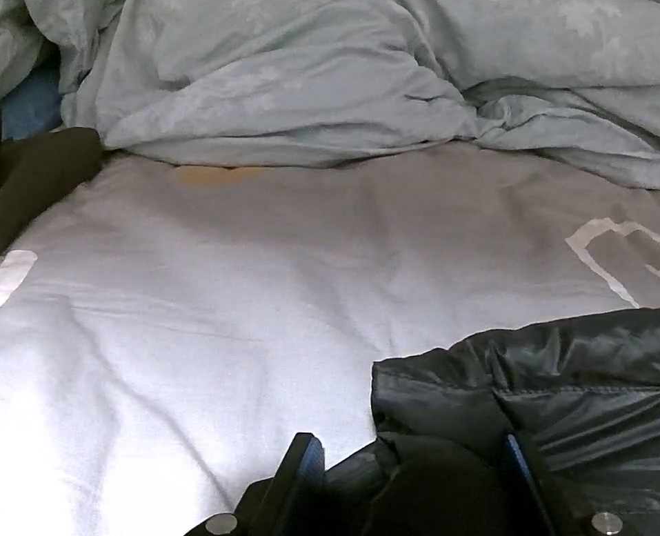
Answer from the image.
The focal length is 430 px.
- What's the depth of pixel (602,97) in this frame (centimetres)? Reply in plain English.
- From the viewpoint of this photo, pixel (602,97) is 29.1 cm away.
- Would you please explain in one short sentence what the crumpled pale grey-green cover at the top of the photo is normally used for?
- It is normally used to keep someone warm in bed.
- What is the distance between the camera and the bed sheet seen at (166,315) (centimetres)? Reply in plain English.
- The distance between the lens and the bed sheet seen at (166,315) is 16.1 cm.
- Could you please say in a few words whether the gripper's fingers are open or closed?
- They are open
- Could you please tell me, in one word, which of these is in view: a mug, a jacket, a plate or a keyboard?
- Jacket
